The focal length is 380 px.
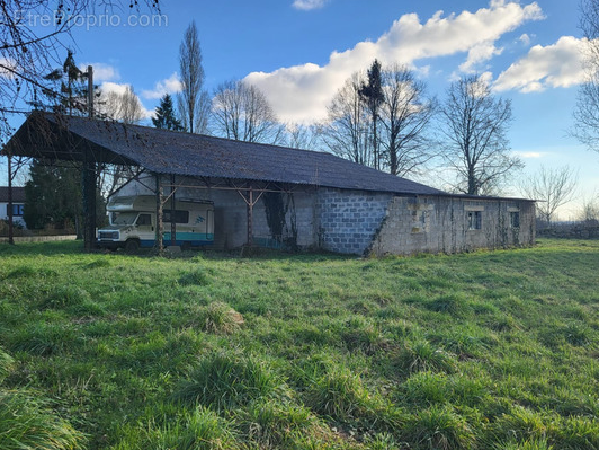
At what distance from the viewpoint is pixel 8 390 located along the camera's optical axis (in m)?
2.86

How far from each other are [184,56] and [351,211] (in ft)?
75.4

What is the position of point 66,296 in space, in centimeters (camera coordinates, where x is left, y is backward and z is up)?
(351, -583, -108)

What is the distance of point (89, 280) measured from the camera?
7.48m

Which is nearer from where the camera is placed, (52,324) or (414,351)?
(414,351)

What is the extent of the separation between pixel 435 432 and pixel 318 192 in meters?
15.7

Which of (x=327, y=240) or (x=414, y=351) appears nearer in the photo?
(x=414, y=351)

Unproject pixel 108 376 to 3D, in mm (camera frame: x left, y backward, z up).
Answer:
(1738, -3477, -1380)

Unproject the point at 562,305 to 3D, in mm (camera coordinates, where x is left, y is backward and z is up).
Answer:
(-4901, -6797, -1489)

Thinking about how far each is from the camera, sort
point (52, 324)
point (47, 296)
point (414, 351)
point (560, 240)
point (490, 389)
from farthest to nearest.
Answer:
point (560, 240) → point (47, 296) → point (52, 324) → point (414, 351) → point (490, 389)

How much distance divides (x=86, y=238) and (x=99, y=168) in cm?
313

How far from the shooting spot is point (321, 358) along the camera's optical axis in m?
3.85

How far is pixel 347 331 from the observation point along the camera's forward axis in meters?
4.80

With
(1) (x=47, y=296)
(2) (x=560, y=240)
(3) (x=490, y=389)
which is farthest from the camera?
(2) (x=560, y=240)

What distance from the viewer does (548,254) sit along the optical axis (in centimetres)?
1720

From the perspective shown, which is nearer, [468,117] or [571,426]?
[571,426]

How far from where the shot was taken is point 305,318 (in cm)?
549

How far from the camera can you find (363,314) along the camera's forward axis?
19.3ft

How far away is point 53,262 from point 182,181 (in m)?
9.38

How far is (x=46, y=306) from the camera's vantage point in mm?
5604

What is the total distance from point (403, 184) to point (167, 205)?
45.3 ft

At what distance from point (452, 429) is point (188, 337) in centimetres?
284

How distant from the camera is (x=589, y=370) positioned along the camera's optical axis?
386cm
